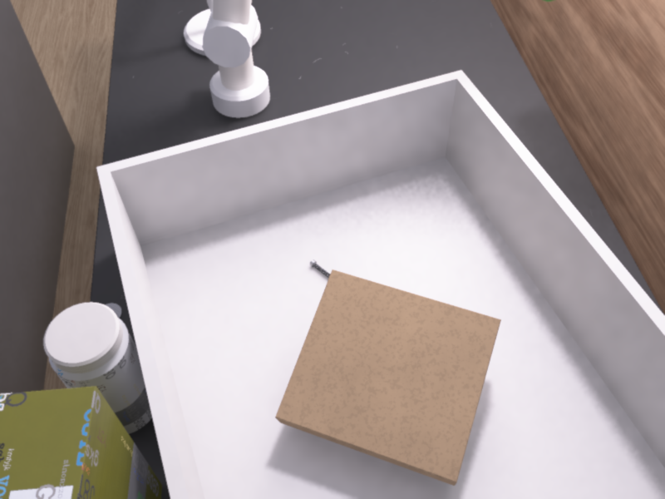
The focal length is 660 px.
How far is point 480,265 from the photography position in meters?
0.706

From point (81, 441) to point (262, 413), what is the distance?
0.227 meters

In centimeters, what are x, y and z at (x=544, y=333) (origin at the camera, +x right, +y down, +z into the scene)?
(21.0, 8.3, 65.3)

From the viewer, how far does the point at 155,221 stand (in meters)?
0.714

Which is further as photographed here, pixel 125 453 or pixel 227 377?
pixel 227 377

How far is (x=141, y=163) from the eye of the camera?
2.127ft

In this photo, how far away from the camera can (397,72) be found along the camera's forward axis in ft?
3.020

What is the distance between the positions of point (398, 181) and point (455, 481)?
0.373 meters

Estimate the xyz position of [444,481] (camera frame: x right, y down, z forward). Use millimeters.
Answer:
(92, 191, 544)

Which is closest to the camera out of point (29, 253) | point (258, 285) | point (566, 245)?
point (566, 245)

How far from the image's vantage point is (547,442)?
58.4cm

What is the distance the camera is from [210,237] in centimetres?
74.0

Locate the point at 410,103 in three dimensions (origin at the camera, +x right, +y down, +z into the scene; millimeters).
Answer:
(85, -160, 721)

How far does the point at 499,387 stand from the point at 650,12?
0.516m

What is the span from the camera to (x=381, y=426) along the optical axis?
0.549m

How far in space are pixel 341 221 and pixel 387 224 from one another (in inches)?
2.08

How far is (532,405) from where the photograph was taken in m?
0.606

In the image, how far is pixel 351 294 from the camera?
59.9 centimetres

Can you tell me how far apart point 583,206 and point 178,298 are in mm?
467

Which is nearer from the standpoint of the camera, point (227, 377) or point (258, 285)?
point (227, 377)

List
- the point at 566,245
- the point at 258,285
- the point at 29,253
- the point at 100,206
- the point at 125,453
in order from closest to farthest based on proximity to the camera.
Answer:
the point at 125,453 → the point at 566,245 → the point at 258,285 → the point at 100,206 → the point at 29,253

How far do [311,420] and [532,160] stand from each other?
32.3cm

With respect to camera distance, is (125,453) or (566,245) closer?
(125,453)
